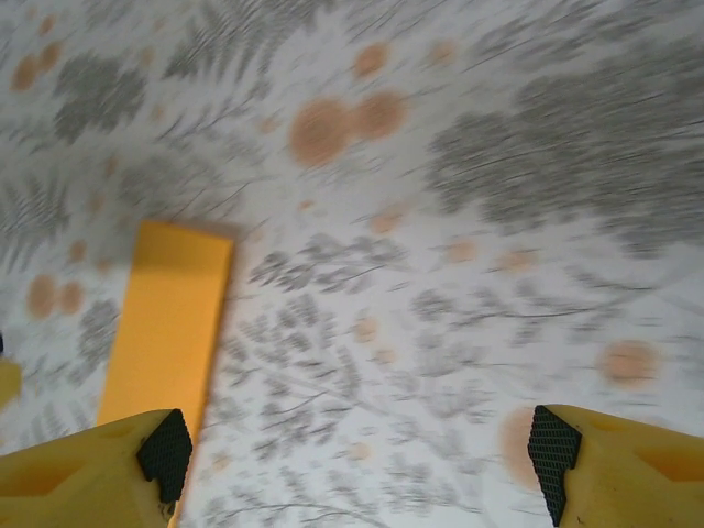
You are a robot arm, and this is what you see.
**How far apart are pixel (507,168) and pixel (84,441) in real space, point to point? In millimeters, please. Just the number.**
215

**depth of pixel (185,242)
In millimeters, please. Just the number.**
298

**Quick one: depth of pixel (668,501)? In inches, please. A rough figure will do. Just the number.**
2

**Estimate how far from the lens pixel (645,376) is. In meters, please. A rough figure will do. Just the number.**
0.19

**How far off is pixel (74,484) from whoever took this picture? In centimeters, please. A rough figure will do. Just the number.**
6

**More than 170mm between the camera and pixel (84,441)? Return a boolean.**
False

